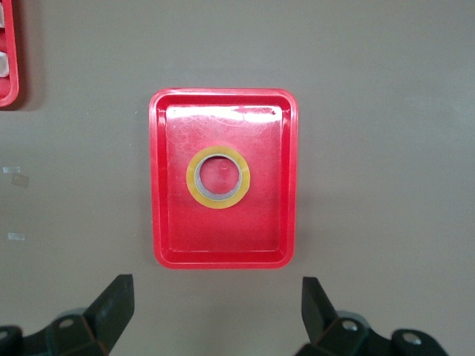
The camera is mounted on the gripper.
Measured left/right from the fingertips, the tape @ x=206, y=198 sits 0.04 m to the left.
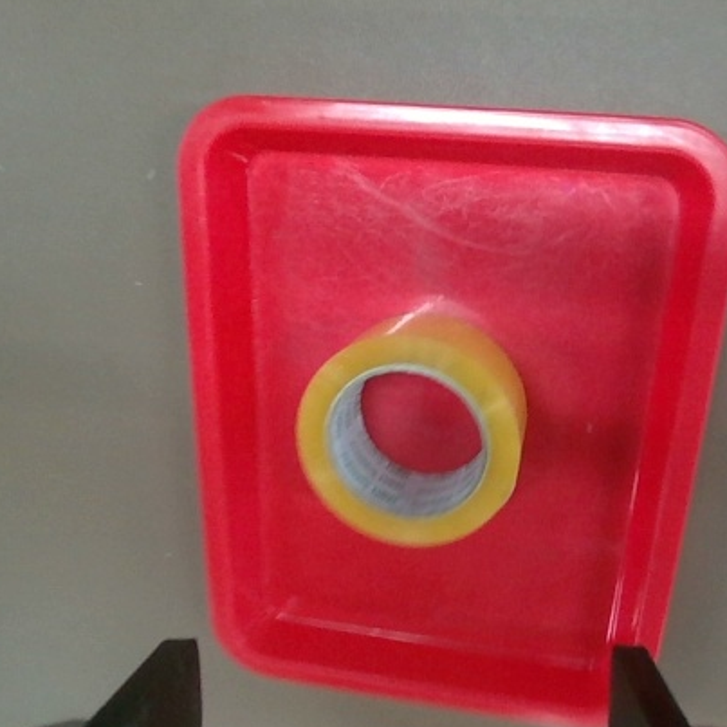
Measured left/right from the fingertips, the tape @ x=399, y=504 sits 0.02 m to the left.
